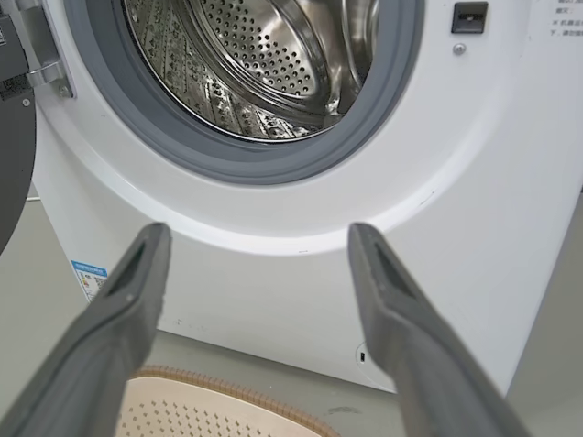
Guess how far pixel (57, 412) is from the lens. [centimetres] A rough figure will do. 7 centimetres.
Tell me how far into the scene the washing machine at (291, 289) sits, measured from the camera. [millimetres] It's about 539 millimetres away.
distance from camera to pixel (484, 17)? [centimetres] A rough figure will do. It's 33 centimetres away.
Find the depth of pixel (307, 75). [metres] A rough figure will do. Its depth is about 0.79 metres.
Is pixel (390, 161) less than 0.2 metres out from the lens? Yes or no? no
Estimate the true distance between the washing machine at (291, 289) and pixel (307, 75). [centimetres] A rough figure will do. Roughly 42 centimetres in a straight line.
